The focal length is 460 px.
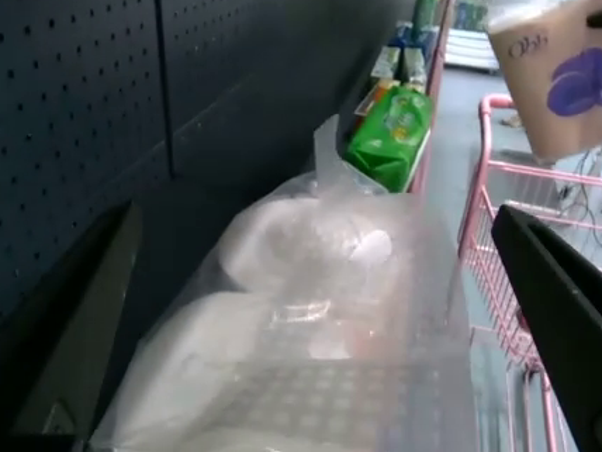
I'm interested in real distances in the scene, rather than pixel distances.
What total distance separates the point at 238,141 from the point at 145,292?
1.079 ft

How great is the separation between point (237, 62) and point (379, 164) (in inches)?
14.85

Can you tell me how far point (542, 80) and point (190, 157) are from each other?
1.480 feet

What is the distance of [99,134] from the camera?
1.452ft

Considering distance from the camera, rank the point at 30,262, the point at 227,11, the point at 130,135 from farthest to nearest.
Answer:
the point at 227,11, the point at 130,135, the point at 30,262

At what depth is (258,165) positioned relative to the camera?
634 mm

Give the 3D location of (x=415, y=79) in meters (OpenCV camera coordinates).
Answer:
(0.203, -0.260, 0.838)

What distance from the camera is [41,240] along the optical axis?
1.299ft

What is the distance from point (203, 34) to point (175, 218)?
10.28 inches

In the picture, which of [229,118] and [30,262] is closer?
[30,262]

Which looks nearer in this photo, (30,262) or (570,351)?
(570,351)

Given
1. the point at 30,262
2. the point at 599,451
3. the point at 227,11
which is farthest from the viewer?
the point at 227,11

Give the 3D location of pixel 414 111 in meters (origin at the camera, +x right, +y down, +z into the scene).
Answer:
(0.134, -0.135, 0.559)

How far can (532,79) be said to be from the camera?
22.40 inches

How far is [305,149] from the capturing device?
2.245 feet

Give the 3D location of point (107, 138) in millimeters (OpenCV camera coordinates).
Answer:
(-193, -87, 457)

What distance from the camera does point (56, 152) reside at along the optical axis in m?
0.39

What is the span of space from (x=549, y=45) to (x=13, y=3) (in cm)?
53.4

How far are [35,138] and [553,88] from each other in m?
0.56

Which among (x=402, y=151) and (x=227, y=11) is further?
(x=227, y=11)

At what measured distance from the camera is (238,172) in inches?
24.07

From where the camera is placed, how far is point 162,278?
0.44 meters

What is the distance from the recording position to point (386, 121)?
525 mm
